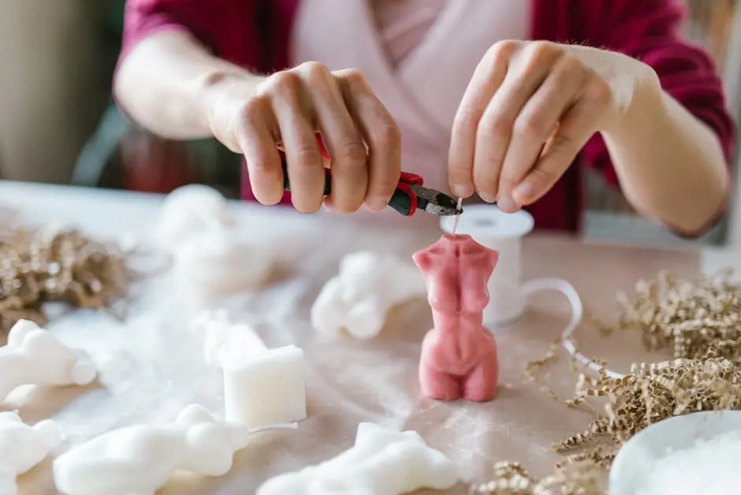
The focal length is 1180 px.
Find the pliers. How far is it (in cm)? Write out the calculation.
Pixel: (402, 194)
Opposite edges: (281, 159), (462, 210)
Size in pixels = sqrt((462 - 281)^2 + (210 - 159)^2) = 188 px
Actual size: about 10.7 cm
Depth = focal length * actual size / size in pixels = 1180 * 10.7 / 188 = 67.2 cm
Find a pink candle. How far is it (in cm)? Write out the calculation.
Pixel: (458, 321)
Opposite edges: (455, 236), (459, 397)
Size in pixels = sqrt((459 - 455)^2 + (397 - 236)^2) = 161 px
Actual size: about 9.4 cm
Depth = focal length * actual size / size in pixels = 1180 * 9.4 / 161 = 68.9 cm
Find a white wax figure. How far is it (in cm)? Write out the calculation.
Pixel: (365, 294)
Opposite edges: (312, 325), (414, 265)
Size in pixels = sqrt((414 - 312)^2 + (325 - 265)^2) = 118 px
Actual size: about 8.0 cm
Depth = focal length * actual size / size in pixels = 1180 * 8.0 / 118 = 80.0 cm
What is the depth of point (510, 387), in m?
0.715
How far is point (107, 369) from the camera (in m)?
0.736
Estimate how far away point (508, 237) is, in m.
0.780
